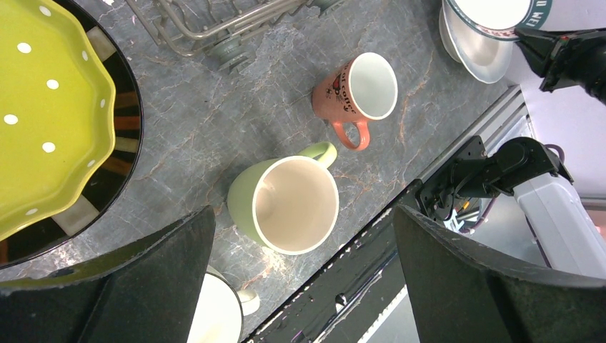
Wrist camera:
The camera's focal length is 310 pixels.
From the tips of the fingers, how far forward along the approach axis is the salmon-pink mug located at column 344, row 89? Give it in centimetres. 18.0 centimetres
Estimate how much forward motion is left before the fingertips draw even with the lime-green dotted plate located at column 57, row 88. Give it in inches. 4.6 inches
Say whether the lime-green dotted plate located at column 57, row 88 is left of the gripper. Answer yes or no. Yes
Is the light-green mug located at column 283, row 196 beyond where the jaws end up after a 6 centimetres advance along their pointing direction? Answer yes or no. Yes
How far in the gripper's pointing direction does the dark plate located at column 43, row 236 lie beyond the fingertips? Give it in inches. 1.2 inches
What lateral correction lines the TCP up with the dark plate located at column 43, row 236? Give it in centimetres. Left by 19.6 centimetres
